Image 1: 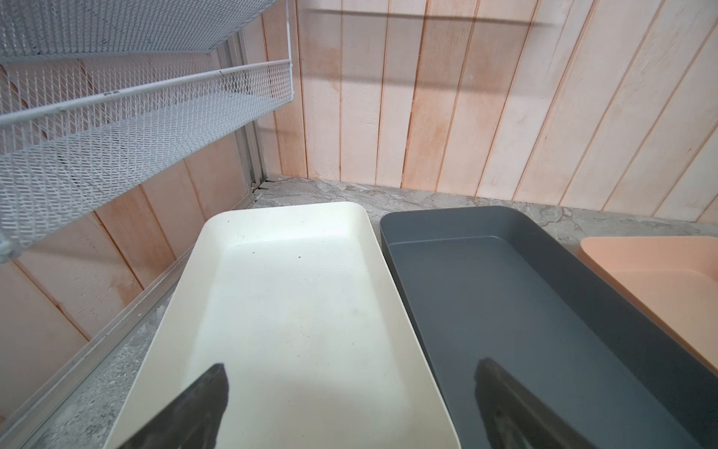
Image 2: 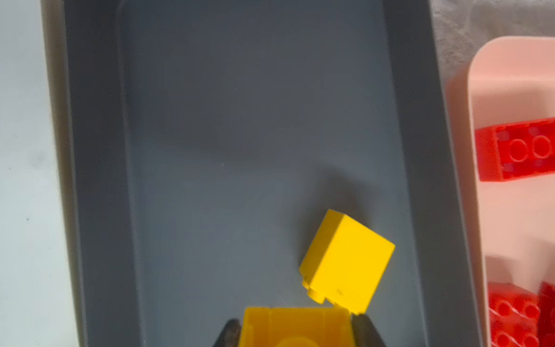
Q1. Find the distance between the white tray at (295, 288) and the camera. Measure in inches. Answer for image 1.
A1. 10.4 in

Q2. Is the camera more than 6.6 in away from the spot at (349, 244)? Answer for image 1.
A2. Yep

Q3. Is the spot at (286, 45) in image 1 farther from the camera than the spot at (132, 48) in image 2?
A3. Yep

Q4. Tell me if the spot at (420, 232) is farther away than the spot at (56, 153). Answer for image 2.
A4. Yep

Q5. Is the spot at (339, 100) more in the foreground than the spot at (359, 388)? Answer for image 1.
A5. Nope

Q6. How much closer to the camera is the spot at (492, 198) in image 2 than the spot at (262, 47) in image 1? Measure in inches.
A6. 8.1 in

